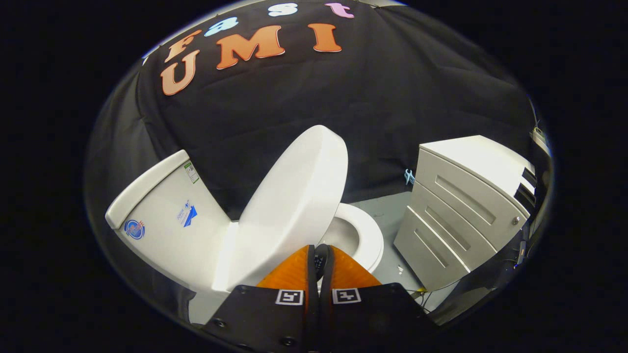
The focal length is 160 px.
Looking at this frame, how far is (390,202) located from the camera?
1081 mm

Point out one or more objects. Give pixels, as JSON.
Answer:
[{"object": "tank", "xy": [167, 215]}, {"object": "lid", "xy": [294, 196]}]

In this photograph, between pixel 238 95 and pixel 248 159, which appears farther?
pixel 248 159

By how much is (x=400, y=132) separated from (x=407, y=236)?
85.8 centimetres

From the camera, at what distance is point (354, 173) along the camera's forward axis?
1.158 m

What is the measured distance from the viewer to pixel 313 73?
0.716 m

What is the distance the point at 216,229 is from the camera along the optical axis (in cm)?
42.5

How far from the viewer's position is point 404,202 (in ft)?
3.425

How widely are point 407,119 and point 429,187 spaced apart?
2.763 feet

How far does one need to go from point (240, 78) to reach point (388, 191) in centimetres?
147.9

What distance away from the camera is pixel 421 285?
1.646ft

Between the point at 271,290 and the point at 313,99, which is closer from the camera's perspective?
the point at 271,290

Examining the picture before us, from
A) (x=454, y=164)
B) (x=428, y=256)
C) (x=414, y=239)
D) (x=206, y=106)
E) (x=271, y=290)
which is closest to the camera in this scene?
(x=271, y=290)

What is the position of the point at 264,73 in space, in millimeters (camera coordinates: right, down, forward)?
(-302, -704, 655)

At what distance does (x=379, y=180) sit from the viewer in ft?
4.103

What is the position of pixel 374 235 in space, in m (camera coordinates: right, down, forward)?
(0.151, 0.164, 0.398)

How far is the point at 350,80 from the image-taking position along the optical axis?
30.58 inches

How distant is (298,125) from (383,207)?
0.833 m
